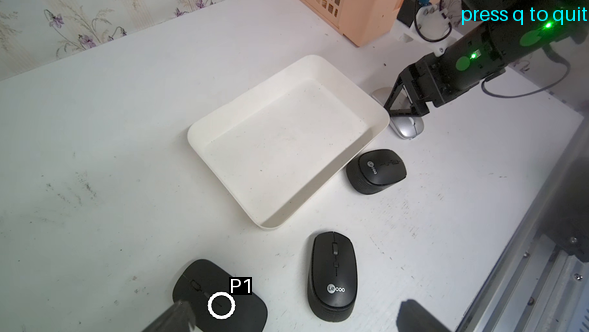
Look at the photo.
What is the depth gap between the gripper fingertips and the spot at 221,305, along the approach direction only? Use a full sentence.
In the gripper's forward direction, the gap from the tips to the spot at 221,305 measures 0.099 metres.
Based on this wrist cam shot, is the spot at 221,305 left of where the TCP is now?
yep
